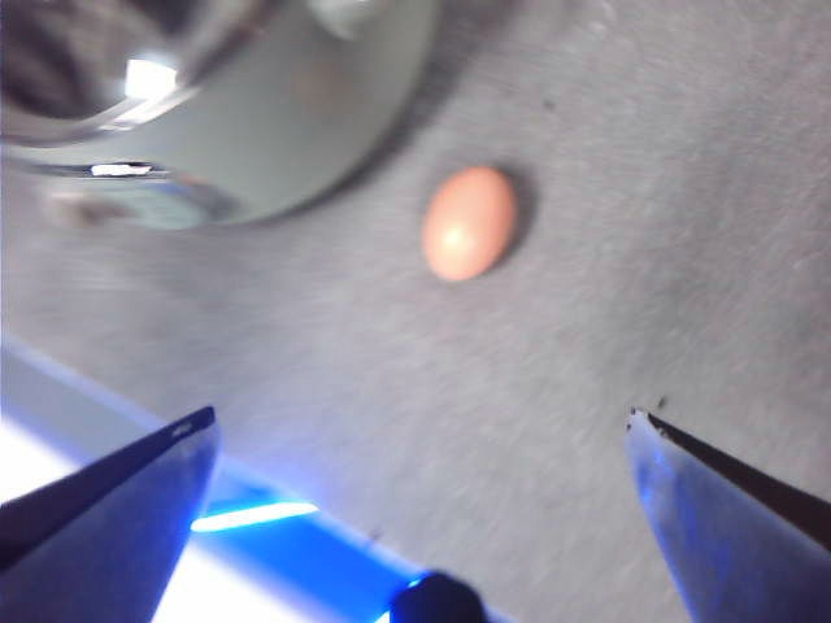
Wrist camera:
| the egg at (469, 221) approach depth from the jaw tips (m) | 0.170 |
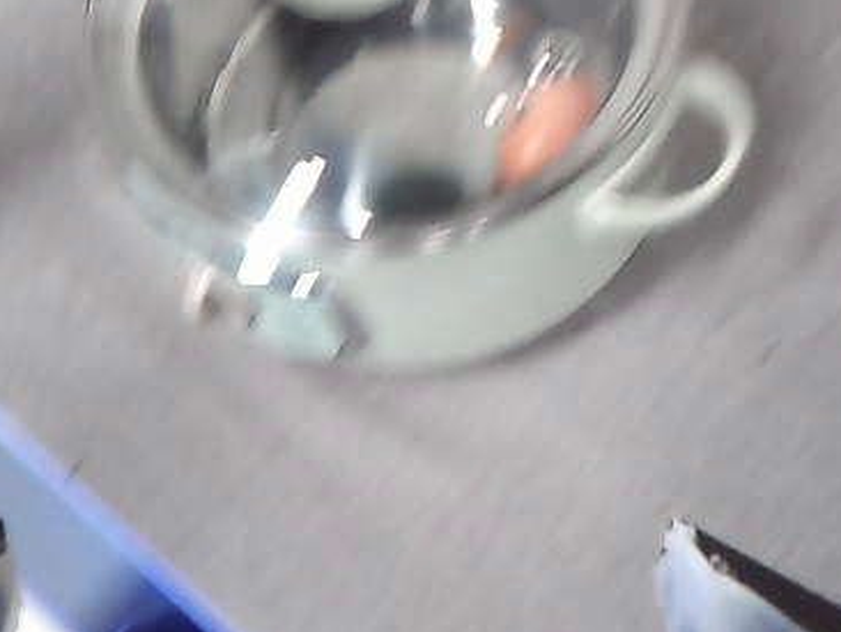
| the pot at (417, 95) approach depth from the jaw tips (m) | 0.431 |
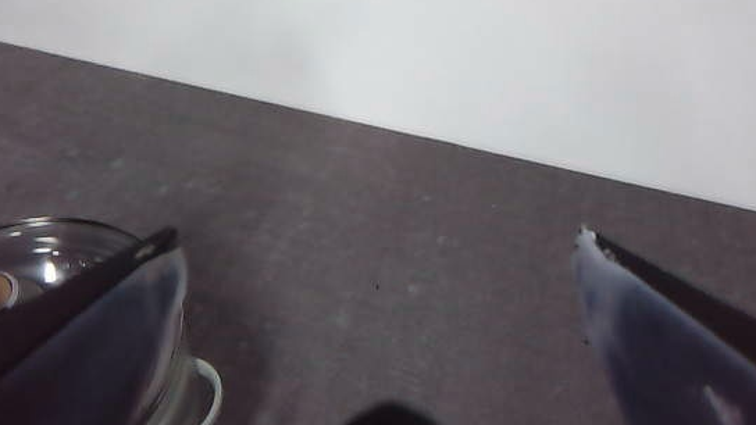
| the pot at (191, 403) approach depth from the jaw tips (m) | 0.234 |
